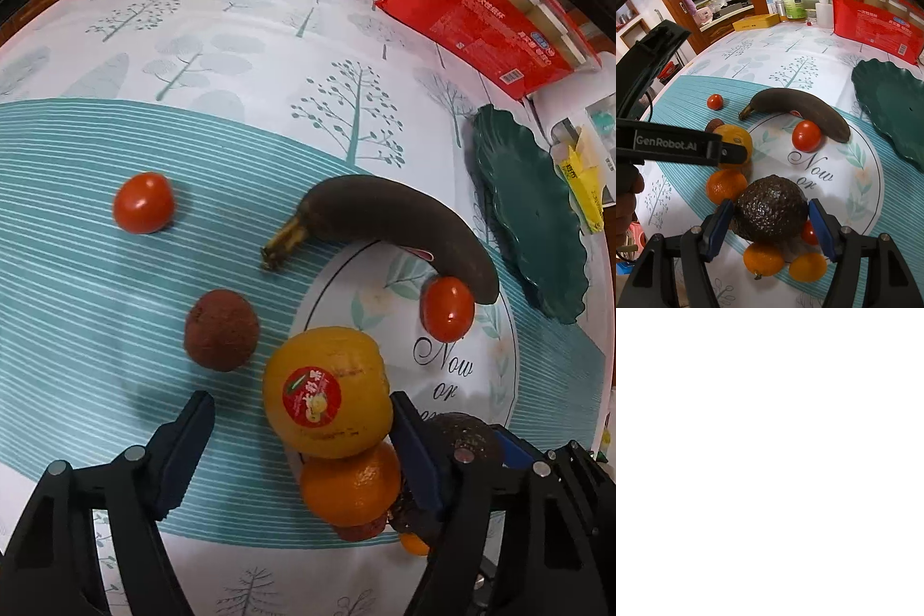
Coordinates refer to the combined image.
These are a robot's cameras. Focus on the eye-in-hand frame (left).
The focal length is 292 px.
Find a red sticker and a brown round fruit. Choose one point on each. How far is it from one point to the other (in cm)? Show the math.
Red sticker: at (326, 390), depth ~ 8.7 cm
Brown round fruit: at (221, 329), depth ~ 10.2 cm
Offset in the image plane ~ 4.0 cm
Depth offset = 10.2 - 8.7 = 1.5 cm
Straight-line distance = sqrt(offset in the image plane**2 + depth offset**2) = sqrt(4.0**2 + 1.5**2) = 4.3 cm
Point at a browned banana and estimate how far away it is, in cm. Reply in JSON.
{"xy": [392, 213], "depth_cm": 13.0}
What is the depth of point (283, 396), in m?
0.090
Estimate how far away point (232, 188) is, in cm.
13.6
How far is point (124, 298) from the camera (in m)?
0.118
